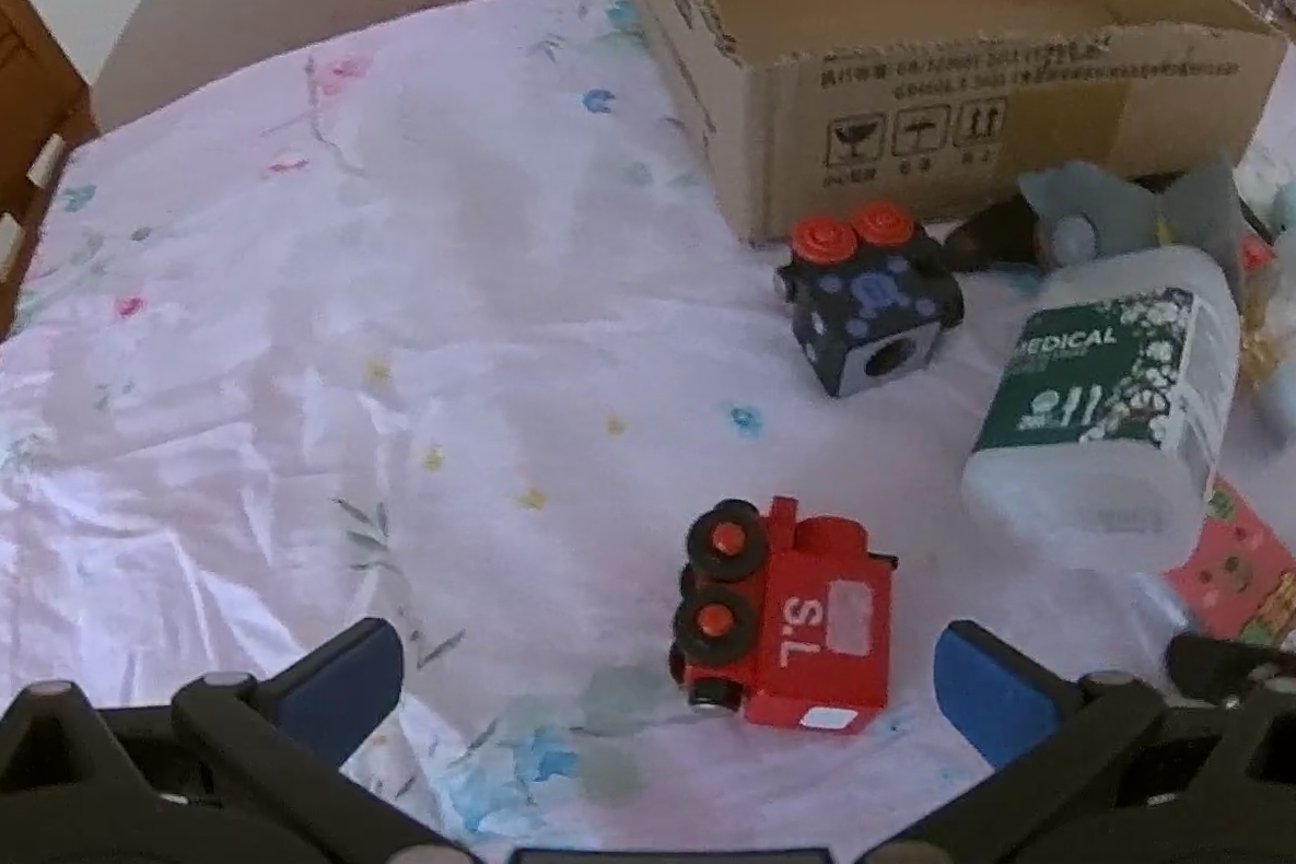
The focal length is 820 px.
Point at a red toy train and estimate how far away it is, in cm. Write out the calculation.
Location: (785, 599)
Endpoints: (681, 600), (889, 624)
Apparent size = √((889 - 681)² + (624 - 600)²) = 209 px
Actual size ≈ 4.6 cm
Distance = focal length × actual size / apparent size = 820 × 4.6 / 209 = 18.0 cm
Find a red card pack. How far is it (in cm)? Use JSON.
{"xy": [1240, 585], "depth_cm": 17.5}
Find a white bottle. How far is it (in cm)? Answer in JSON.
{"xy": [1101, 436], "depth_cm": 16.2}
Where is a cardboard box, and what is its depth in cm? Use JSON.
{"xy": [864, 22], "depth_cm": 34.2}
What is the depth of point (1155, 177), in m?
0.28
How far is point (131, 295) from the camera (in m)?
0.28
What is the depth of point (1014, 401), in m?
0.19
